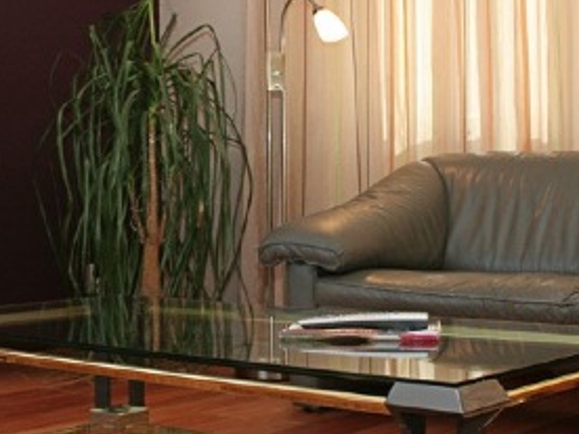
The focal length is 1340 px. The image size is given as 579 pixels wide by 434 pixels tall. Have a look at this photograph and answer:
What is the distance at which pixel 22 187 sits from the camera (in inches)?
202

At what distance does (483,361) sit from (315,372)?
0.27m

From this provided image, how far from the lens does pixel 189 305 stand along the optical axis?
3020mm

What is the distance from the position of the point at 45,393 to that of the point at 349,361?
7.58 feet

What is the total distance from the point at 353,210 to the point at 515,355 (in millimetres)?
1880

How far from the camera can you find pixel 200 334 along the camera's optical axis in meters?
2.49

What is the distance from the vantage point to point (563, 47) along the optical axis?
14.6 ft

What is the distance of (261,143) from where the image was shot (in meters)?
5.22

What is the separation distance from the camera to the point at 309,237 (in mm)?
3819

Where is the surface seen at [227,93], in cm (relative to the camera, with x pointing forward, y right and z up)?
(541, -25, 50)

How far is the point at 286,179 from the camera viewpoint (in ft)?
16.7

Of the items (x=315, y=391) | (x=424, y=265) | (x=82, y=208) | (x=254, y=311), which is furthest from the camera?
(x=82, y=208)

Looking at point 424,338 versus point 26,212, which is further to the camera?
point 26,212

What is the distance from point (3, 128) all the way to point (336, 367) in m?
3.28

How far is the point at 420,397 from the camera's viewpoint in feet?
6.08

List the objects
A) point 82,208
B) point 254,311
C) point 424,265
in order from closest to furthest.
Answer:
point 254,311, point 424,265, point 82,208

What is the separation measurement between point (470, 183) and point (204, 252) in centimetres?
100

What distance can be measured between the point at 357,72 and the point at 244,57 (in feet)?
2.00

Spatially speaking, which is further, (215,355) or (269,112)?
(269,112)

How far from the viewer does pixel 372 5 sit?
490 centimetres

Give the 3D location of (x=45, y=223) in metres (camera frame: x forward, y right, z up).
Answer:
(4.92, -0.90, -0.02)

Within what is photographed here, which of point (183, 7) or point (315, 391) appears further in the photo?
point (183, 7)

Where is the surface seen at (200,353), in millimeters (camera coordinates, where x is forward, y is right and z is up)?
(2222, -148, -226)
